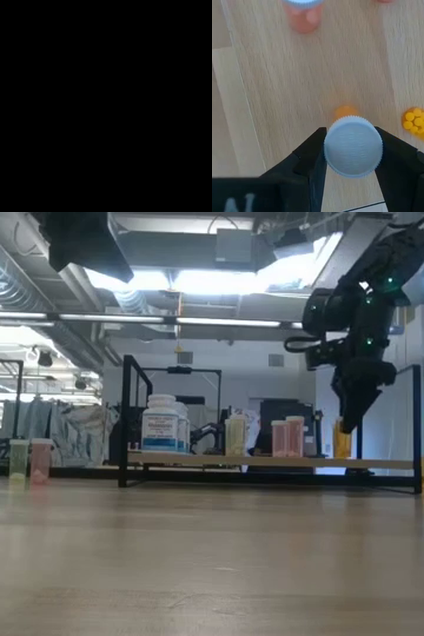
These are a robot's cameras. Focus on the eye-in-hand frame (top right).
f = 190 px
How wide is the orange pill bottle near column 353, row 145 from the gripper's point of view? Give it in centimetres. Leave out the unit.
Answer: 2.6
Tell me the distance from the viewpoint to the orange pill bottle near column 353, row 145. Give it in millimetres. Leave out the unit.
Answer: 83
